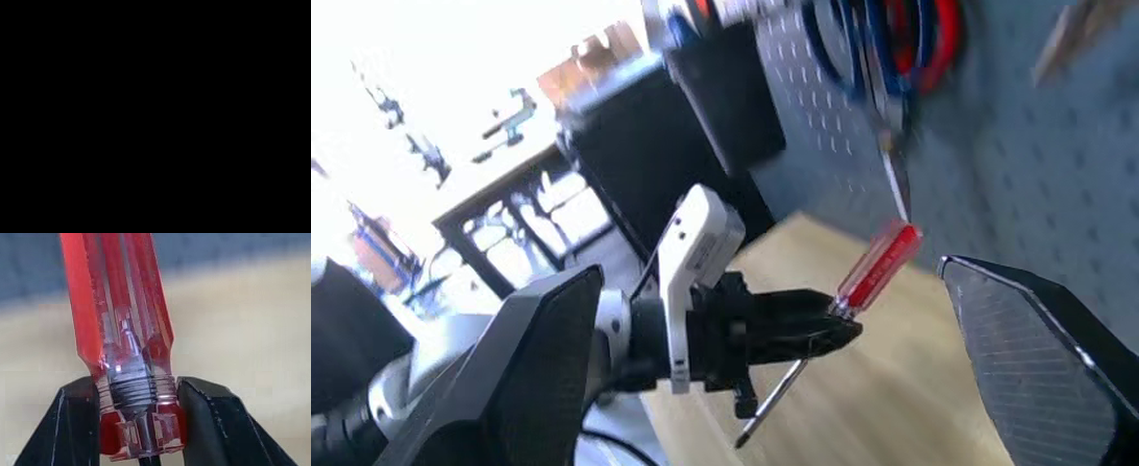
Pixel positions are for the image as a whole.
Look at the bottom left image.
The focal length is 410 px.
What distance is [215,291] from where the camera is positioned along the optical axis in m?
0.267

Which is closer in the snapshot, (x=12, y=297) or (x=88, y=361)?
(x=88, y=361)

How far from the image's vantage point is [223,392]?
0.305 feet

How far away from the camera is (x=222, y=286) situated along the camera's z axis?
270 millimetres

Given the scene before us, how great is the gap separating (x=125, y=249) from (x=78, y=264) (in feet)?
0.040

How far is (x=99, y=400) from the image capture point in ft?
0.303

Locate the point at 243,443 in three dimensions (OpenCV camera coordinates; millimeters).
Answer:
(16, 17, 76)

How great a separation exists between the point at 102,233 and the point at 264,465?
0.064 m

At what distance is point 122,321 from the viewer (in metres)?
0.097

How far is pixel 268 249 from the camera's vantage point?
270mm

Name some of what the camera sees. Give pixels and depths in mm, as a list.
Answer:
- slim red-handled screwdriver (117, 293): 99 mm

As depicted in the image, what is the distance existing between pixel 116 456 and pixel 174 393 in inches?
0.81

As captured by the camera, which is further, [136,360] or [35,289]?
[35,289]

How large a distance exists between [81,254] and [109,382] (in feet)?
0.107

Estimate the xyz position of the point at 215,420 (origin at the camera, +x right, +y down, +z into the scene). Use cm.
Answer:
(1.1, 1.4, 8.1)

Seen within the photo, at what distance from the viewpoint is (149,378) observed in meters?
0.097

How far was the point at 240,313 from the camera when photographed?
0.850ft
